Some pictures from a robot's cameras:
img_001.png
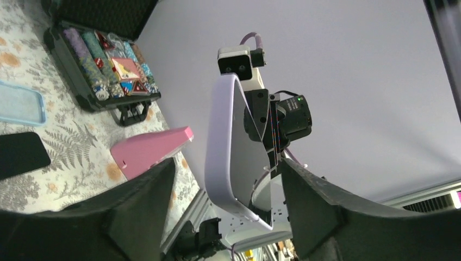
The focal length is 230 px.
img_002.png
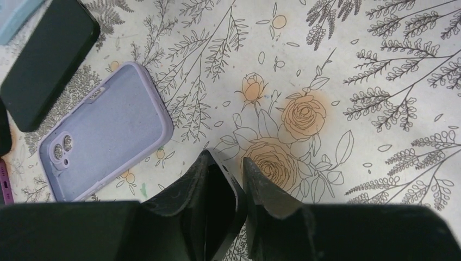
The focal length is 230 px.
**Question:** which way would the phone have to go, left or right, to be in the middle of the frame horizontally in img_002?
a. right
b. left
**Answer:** a

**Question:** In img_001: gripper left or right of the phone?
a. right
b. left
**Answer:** a

